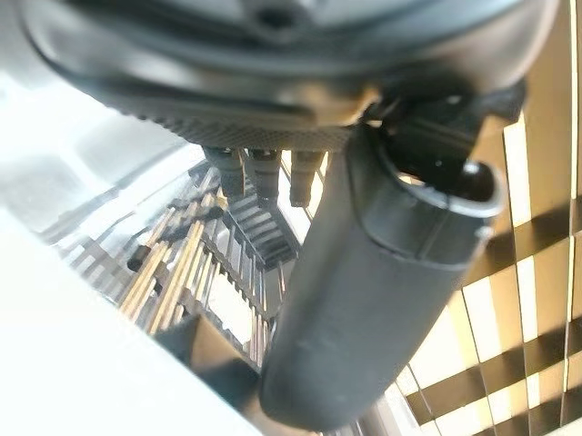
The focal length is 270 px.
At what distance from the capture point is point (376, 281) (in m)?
0.057

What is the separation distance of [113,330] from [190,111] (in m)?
0.054

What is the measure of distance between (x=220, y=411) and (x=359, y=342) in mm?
43

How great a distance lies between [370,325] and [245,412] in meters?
0.058

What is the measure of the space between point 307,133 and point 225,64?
0.026 m

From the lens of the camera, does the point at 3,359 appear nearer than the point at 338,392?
Yes

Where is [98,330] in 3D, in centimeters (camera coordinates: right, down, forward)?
(-4.6, 2.3, 6.2)

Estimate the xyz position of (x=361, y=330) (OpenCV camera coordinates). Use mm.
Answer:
(13, 24, 65)

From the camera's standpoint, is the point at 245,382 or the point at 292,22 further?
the point at 245,382

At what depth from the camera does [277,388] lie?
0.086 metres

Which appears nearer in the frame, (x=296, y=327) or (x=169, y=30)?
(x=169, y=30)

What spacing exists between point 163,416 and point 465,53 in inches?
3.59

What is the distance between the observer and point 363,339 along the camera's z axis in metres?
0.066

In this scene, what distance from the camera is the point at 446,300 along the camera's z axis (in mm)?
60

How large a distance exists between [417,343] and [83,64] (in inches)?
3.51

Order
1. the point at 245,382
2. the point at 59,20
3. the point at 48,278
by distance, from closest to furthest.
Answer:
the point at 59,20
the point at 48,278
the point at 245,382

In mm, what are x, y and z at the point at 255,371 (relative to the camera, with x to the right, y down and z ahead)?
(-20, 59, 115)

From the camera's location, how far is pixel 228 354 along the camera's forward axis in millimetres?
116

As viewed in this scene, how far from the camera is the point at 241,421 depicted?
8.1 cm

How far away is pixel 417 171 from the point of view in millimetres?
58

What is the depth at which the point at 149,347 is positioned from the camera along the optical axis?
0.229ft

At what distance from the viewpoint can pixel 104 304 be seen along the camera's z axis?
0.070 meters

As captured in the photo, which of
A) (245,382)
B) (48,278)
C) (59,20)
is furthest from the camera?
(245,382)
